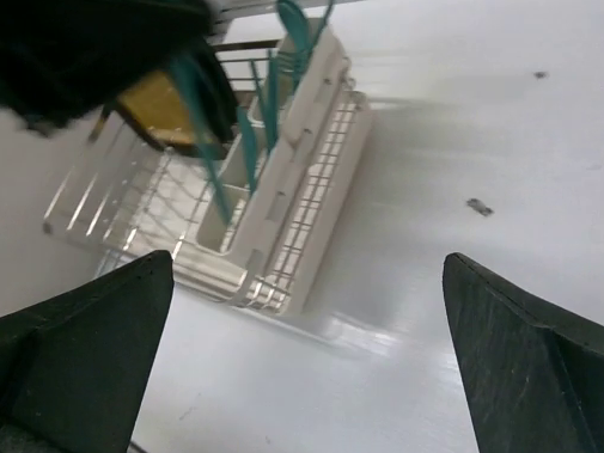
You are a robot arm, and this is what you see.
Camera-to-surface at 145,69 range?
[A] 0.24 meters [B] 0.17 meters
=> A
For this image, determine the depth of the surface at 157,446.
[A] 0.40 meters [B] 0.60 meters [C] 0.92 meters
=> B
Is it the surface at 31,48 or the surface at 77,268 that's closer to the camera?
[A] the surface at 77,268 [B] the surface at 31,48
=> B
